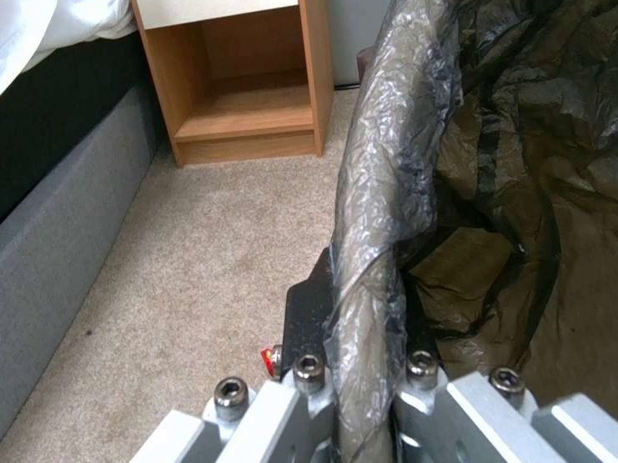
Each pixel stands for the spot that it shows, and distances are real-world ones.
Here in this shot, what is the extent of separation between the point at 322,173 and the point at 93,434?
583mm

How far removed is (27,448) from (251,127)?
641 mm

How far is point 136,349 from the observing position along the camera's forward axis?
668 millimetres

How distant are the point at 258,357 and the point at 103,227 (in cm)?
42.8

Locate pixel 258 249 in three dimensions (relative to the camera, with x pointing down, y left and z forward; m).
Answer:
(0.027, 0.095, 0.785)

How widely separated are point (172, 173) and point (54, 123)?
0.324 m

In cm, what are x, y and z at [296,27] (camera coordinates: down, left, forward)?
(-42.5, 3.4, 113.8)

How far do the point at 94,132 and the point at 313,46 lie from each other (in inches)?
18.67

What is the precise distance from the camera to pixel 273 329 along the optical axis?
2.146 ft

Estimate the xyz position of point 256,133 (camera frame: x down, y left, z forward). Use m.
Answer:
(-0.176, 0.125, 0.981)

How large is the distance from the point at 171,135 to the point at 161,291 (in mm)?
369

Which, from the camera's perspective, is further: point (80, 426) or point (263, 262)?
point (263, 262)

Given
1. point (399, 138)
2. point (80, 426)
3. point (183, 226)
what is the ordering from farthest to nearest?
1. point (183, 226)
2. point (80, 426)
3. point (399, 138)

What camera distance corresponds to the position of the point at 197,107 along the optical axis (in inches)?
43.59

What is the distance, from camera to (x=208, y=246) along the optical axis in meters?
0.817

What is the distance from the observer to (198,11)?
85.8 cm

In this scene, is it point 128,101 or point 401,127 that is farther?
point 128,101

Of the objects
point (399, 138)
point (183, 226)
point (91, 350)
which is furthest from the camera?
point (183, 226)

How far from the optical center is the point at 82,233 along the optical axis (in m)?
0.766

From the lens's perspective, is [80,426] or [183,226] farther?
[183,226]

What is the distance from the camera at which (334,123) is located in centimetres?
108.2

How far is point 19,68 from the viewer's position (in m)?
0.565

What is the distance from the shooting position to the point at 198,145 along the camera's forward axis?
1.020 metres
